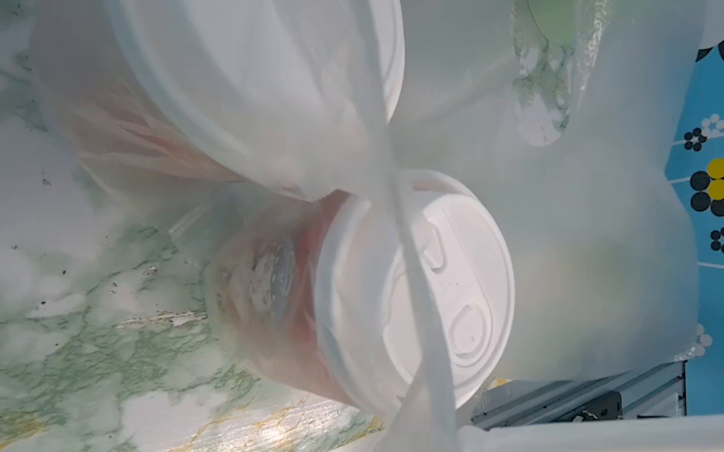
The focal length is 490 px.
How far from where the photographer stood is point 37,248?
26.6 cm

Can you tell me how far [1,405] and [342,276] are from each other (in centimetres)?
20.1

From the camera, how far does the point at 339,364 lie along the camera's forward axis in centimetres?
15.9

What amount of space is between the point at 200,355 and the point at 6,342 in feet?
0.296

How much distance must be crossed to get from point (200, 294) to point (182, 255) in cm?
2.5

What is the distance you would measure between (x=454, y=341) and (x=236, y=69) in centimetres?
10.9

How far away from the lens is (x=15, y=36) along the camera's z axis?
0.878 ft

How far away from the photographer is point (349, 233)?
0.157 meters

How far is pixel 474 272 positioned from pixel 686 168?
68.7 centimetres

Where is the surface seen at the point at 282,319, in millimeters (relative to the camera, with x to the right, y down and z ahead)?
(-30, 36, 199)

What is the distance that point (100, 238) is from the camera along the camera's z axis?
28.0 cm

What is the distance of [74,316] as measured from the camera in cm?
27.1

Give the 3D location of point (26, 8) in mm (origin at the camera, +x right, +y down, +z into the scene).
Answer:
(-161, -98, 272)

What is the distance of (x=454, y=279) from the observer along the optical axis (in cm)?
17.4

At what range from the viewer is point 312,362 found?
17.7 cm

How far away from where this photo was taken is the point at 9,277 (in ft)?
0.848

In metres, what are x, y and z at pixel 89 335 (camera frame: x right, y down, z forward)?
(-0.140, 0.055, 0.274)
